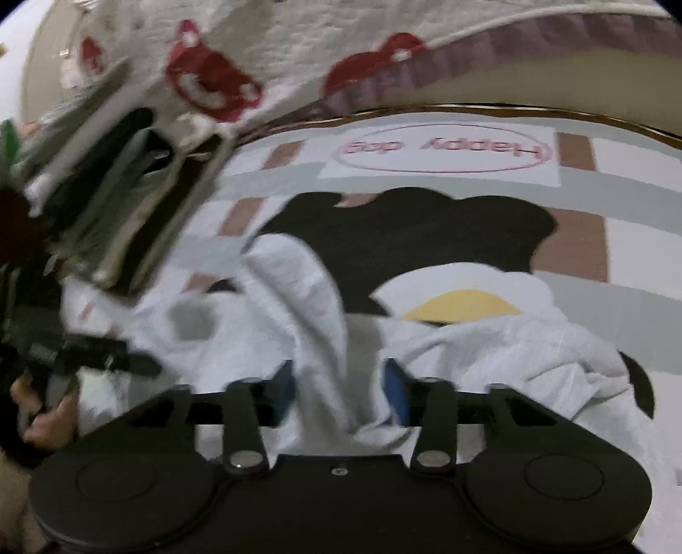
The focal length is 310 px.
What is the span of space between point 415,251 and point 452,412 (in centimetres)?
20.0

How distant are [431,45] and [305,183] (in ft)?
0.828

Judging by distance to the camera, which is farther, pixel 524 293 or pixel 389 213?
pixel 389 213

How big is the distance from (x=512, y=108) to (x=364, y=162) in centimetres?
20.3

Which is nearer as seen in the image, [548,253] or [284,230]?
[548,253]

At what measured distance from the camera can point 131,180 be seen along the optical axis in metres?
0.392

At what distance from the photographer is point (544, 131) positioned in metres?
0.255

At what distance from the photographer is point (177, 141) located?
426mm

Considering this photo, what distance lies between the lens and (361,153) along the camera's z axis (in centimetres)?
36.0

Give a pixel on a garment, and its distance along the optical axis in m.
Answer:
(311, 307), 0.197 m

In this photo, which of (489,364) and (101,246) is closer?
(489,364)

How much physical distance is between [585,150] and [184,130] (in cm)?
56.8

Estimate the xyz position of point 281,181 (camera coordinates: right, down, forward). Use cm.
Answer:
(-7.9, -15.5, 40.8)

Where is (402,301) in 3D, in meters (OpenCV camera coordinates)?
(0.050, 0.006, 0.244)

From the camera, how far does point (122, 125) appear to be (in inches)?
13.33

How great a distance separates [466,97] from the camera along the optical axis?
341 millimetres

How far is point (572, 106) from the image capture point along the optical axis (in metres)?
0.254

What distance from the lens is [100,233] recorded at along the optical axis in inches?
15.23
